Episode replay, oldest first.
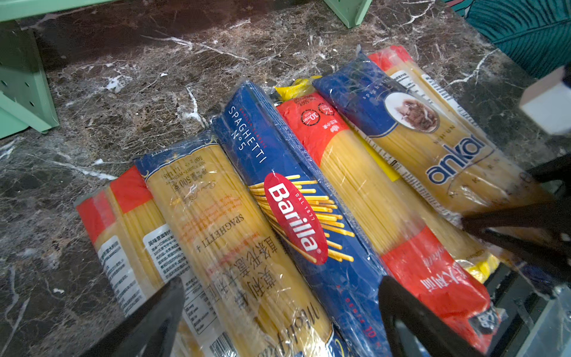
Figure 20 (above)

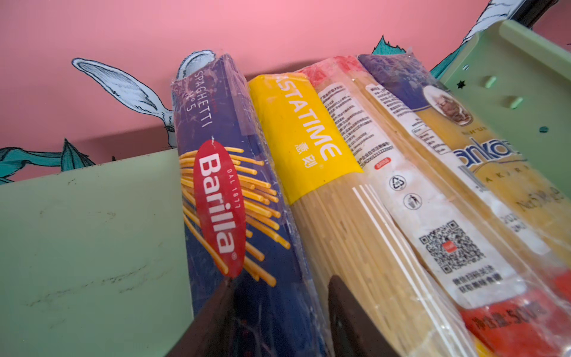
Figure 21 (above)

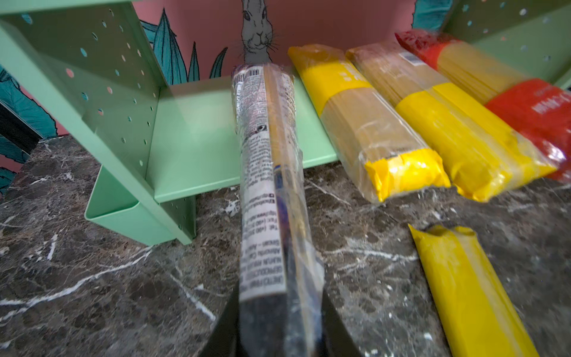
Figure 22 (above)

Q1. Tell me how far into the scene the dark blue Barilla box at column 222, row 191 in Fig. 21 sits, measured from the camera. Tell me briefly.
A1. Roughly 4.5 inches.

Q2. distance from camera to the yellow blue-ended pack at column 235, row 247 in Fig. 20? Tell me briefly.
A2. It's 6.6 inches away.

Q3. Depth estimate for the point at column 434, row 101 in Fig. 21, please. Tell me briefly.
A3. About 7.8 inches from the camera.

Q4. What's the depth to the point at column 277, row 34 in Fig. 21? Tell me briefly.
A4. Close to 11.6 inches.

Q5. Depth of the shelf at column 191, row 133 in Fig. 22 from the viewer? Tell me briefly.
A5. It's 9.7 inches away.

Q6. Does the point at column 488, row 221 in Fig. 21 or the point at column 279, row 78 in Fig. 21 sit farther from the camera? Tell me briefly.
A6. The point at column 279, row 78 in Fig. 21 is deeper.

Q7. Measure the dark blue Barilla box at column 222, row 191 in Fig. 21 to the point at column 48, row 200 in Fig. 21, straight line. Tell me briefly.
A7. Just about 6.2 inches.

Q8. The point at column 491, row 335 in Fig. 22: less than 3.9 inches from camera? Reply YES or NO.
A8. NO.

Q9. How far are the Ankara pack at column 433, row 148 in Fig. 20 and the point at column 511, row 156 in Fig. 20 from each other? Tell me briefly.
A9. My estimate is 10.5 inches.

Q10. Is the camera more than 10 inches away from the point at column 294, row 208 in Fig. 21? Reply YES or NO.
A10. NO.

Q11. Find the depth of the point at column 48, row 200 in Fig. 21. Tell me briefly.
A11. Around 6.3 inches.

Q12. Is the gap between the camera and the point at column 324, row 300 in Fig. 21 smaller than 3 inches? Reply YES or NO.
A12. NO.

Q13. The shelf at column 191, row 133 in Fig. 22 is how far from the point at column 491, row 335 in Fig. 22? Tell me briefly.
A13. Around 15.2 inches, point to point.

